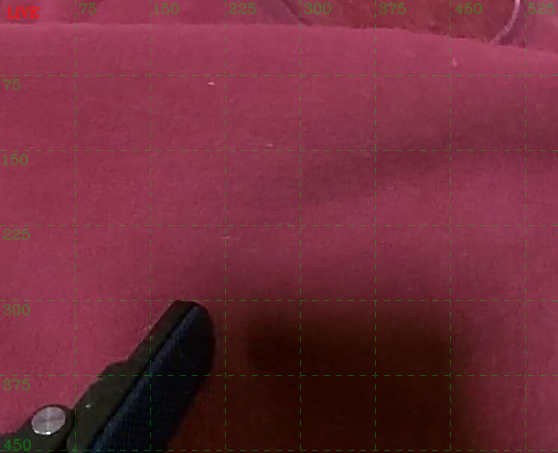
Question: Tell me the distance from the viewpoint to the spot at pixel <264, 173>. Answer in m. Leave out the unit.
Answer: 0.119

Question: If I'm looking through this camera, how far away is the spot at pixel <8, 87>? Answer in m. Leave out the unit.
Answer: 0.134

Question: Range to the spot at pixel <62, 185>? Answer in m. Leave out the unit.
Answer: 0.128

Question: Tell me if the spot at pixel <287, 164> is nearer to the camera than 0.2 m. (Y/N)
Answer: Y

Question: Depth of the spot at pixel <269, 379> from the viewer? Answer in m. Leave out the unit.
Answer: 0.113

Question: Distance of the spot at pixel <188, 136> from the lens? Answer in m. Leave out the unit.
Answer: 0.123

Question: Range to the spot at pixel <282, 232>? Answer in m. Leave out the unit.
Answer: 0.118

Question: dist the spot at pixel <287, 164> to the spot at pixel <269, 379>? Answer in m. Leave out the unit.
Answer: 0.048

